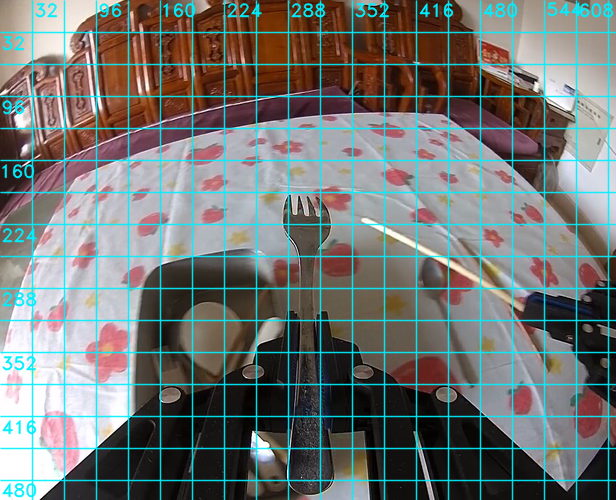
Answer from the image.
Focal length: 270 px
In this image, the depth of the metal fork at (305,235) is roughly 155 mm.
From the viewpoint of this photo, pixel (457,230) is 325 mm away.
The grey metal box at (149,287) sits 216 mm from the camera.
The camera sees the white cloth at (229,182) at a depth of 400 mm.
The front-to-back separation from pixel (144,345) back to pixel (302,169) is 234 mm.
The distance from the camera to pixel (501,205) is 364 mm.
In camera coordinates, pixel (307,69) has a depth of 1010 mm.
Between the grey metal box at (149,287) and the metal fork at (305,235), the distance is 161 mm.
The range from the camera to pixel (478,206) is 361 mm.
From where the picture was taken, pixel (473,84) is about 1115 mm away.
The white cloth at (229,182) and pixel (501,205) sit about 448 mm from each other.
